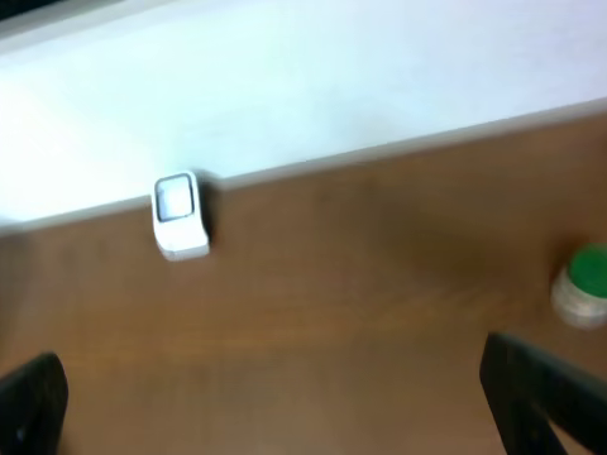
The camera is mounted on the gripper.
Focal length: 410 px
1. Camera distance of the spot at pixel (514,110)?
29.9 in
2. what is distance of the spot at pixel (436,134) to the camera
30.8 in
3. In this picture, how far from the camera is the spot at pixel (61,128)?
25.8 in
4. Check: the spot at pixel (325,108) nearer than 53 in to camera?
Yes
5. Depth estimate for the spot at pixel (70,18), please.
20.7 in
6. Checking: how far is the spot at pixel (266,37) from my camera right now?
22.9 in
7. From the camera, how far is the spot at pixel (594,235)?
25.3 in
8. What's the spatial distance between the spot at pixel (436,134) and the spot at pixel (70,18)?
24.7 in
